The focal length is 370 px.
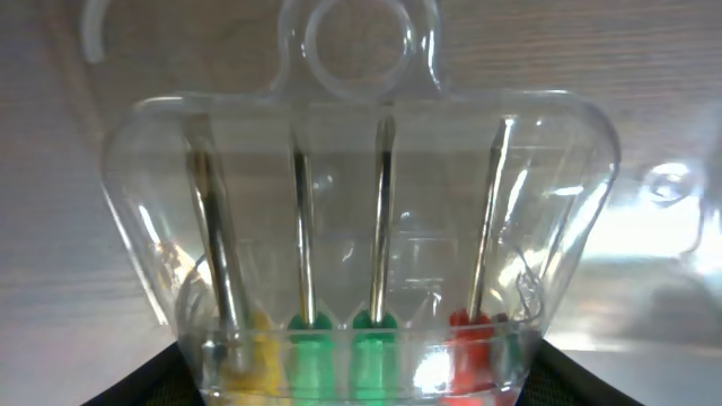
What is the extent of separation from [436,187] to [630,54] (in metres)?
0.071

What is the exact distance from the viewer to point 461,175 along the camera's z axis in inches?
4.72

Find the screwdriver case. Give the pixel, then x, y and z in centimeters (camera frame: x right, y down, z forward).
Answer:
[361,226], at (0.0, 0.8, 12.9)

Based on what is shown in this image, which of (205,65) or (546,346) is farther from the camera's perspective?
(205,65)

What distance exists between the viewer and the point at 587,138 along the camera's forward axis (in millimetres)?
119

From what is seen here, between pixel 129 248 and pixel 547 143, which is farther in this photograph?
pixel 129 248

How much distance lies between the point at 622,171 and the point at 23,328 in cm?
29.3

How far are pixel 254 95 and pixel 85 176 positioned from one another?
0.085m

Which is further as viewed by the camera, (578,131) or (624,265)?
(624,265)

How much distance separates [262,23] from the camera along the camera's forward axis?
4.58 inches

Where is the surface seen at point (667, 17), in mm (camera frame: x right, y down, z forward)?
(89, -54, 106)

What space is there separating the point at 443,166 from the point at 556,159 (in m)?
0.036

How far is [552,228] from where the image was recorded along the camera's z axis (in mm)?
128

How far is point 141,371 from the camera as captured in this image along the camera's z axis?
0.212 ft

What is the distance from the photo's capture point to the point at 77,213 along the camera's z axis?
6.20 inches

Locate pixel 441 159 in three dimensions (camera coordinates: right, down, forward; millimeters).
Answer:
(25, -14, 118)

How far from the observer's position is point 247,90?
126 millimetres

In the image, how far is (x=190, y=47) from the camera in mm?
122
